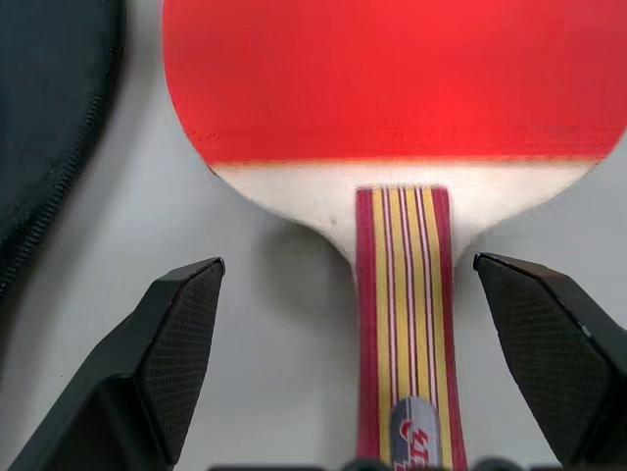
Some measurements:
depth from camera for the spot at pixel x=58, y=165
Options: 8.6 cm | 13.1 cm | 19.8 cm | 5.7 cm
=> 13.1 cm
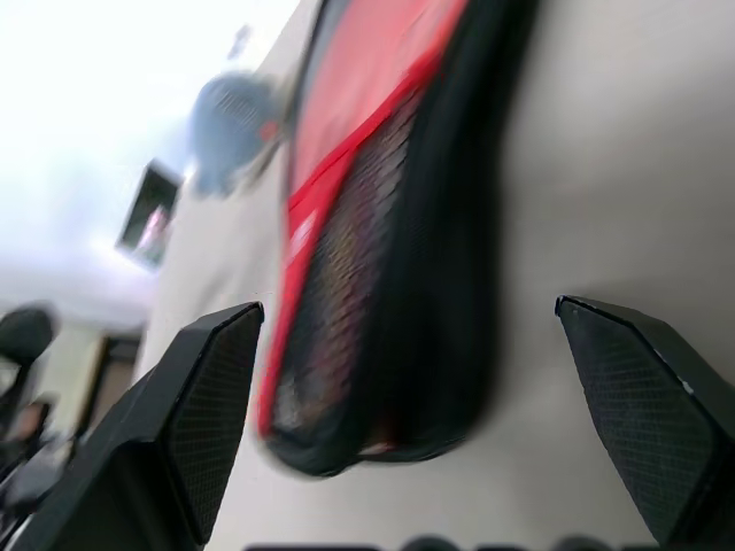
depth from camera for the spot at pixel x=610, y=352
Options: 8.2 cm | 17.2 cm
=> 8.2 cm
